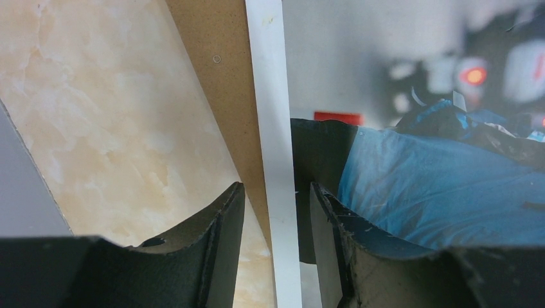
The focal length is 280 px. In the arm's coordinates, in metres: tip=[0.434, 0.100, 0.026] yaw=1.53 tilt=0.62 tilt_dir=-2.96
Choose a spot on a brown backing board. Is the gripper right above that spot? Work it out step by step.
Brown backing board: at (211, 22)
Going straight down, the gripper lands at: (279, 184)
Error right in the image ≈ -0.033 m
Error up in the image ≈ 0.085 m
Image right, in the arm's axes = (cos(yaw), sin(yaw)) = (cos(1.53), sin(1.53)) = (0.041, 0.999)
Image up, in the arm's axes = (-sin(yaw), cos(yaw)) = (-0.999, 0.041)
Move = error right × image right + error up × image up = -0.033 × (0.041, 0.999) + 0.085 × (-0.999, 0.041) = (-0.086, -0.029) m
Target = tip + move = (0.434, 0.100) + (-0.086, -0.029) = (0.348, 0.071) m
Length of the move = √((-0.086)² + (-0.029)²) = 0.091 m
Lined up (within 0.02 m)? 0.091 ≥ 0.02, so no
